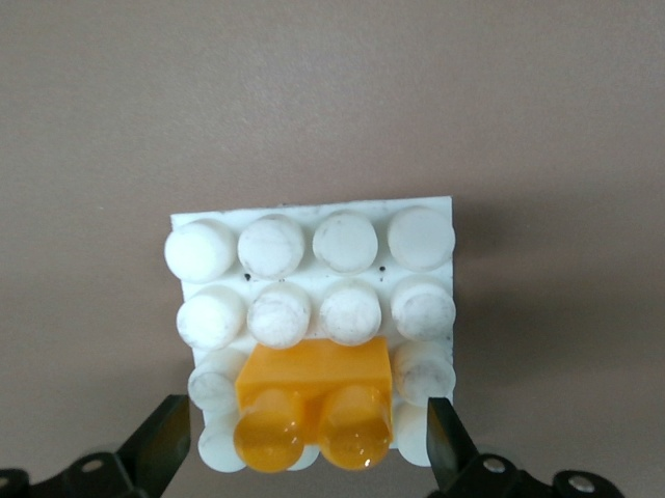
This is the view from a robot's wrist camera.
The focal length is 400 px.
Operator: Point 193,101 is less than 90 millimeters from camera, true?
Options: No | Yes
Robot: No
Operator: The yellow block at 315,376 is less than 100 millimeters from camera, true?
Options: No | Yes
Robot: No
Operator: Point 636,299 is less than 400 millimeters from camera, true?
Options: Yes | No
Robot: Yes
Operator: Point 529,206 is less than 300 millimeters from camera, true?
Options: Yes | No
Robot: Yes
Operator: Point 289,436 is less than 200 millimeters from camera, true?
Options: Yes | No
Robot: Yes
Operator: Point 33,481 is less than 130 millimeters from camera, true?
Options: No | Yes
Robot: No
